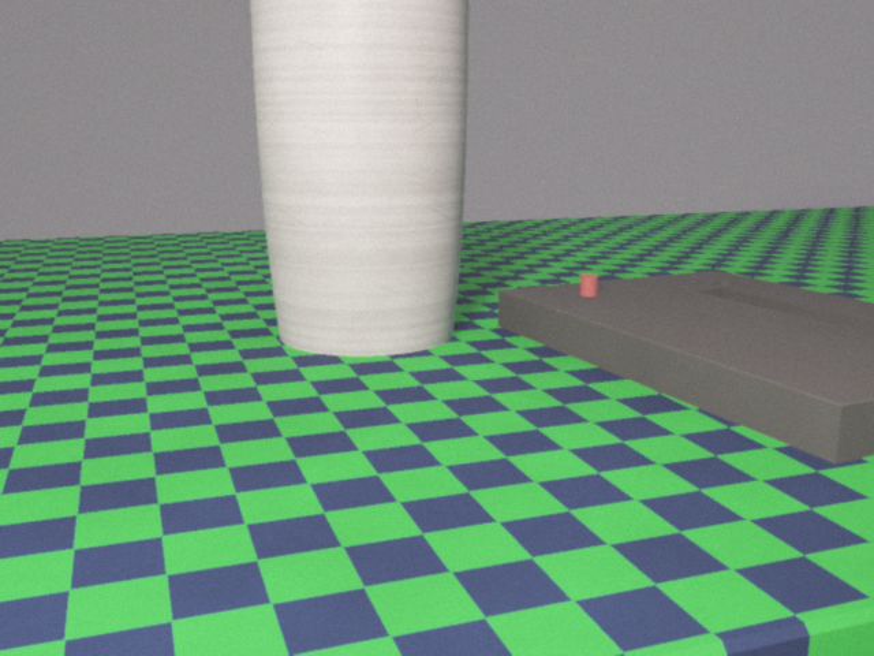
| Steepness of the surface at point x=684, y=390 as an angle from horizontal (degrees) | 90° |
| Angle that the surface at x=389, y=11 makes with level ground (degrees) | 90° |
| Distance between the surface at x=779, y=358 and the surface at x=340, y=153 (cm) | 19 centimeters |
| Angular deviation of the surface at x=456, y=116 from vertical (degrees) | 1° |
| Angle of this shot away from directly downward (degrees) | 77° |
